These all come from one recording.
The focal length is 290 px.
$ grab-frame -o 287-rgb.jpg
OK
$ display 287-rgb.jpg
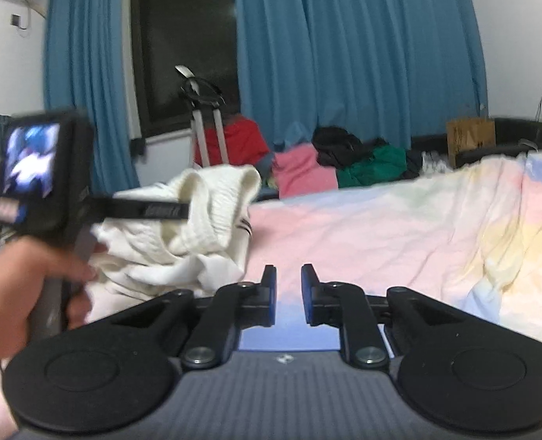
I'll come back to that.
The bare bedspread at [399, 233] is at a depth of 44.8cm.
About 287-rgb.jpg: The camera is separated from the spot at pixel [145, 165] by 181.2cm.
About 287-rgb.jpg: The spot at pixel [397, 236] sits 44.0cm from the camera.
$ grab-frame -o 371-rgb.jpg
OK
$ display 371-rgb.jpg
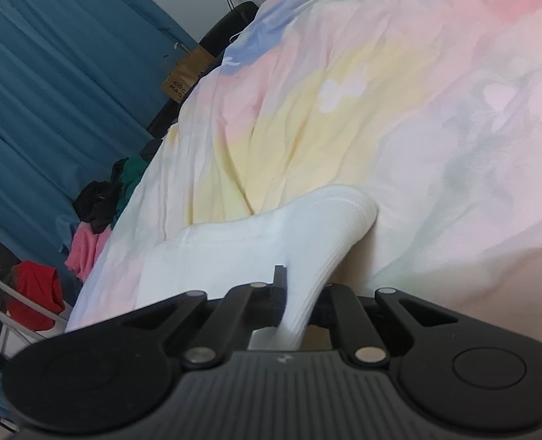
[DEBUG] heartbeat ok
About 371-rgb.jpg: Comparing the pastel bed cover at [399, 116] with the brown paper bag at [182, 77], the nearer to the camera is the pastel bed cover.
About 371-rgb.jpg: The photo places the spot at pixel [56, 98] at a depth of 116.2cm.
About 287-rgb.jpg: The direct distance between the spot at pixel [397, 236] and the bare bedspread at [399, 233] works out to 1.2cm.
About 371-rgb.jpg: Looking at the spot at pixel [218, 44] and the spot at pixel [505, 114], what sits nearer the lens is the spot at pixel [505, 114].
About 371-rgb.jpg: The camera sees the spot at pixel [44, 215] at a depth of 120.0cm.
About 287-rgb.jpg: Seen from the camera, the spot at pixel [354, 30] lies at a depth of 142.2cm.
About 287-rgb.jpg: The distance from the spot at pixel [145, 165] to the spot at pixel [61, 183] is 185.6cm.
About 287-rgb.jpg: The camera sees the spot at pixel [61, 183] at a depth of 13.6cm.
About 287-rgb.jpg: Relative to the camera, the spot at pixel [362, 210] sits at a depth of 55.4cm.
